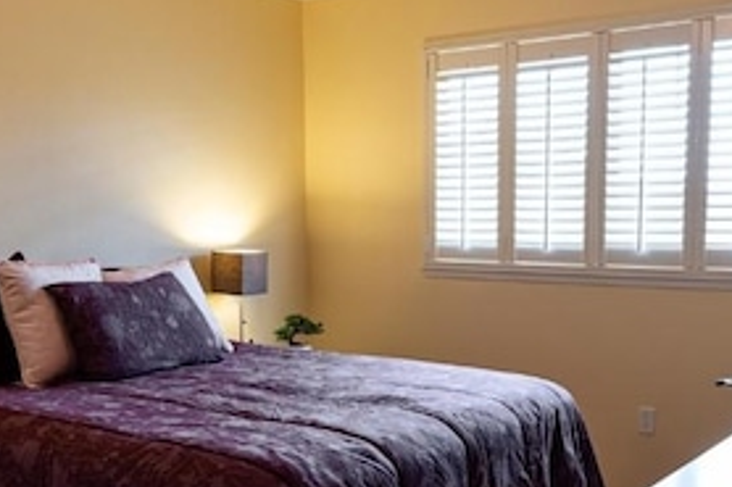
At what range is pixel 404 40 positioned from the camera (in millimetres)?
4659

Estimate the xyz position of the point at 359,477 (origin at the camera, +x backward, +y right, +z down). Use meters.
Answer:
(-2.16, -0.02, 0.58)

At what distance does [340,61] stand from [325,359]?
198cm

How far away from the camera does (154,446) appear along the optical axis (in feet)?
7.51

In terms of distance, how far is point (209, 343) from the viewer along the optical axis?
3.54m

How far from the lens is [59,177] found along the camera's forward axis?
3900 millimetres

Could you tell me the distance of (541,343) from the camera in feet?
13.7

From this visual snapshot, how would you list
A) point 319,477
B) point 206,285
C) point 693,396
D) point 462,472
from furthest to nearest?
point 206,285, point 693,396, point 462,472, point 319,477

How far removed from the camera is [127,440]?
2.35 meters

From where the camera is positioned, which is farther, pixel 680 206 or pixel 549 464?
pixel 680 206

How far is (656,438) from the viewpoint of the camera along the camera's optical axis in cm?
380

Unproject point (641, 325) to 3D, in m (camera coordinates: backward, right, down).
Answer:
(-3.87, 1.21, 0.36)

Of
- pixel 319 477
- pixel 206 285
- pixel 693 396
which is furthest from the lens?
pixel 206 285

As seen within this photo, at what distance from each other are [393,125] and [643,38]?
137 cm

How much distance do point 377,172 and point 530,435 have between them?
2.28 m

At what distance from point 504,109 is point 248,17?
4.66 feet

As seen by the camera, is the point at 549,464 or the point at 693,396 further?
the point at 693,396

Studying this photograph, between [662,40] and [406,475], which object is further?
[662,40]

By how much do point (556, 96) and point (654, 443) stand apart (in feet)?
5.32

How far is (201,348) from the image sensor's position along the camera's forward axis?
349 cm

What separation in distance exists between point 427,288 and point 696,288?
139cm

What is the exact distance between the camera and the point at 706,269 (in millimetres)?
3684

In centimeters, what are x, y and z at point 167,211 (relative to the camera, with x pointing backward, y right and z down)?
(-434, -94, -14)
